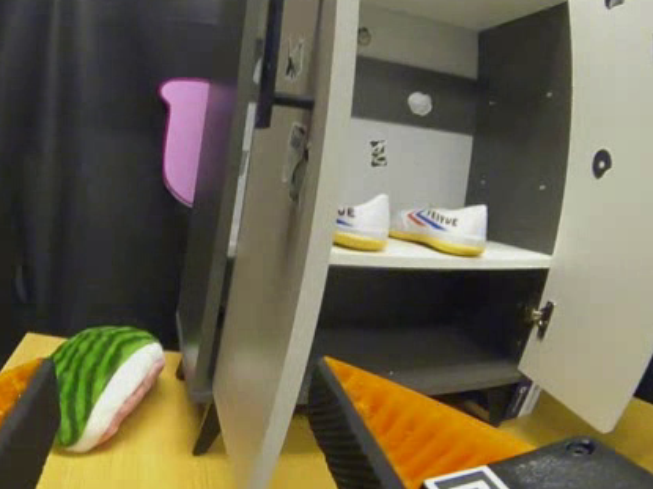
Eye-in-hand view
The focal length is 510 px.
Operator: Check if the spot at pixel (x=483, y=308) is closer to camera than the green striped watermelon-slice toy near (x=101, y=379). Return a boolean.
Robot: false
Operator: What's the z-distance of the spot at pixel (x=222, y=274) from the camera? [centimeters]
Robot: roughly 53.2 cm
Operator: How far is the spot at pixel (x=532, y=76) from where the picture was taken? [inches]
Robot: roughly 29.9 in
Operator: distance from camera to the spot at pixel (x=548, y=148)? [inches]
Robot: roughly 28.9 in
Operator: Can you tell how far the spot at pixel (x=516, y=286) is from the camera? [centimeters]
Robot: roughly 79.4 cm
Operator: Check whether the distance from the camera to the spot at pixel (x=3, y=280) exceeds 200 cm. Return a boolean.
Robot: false
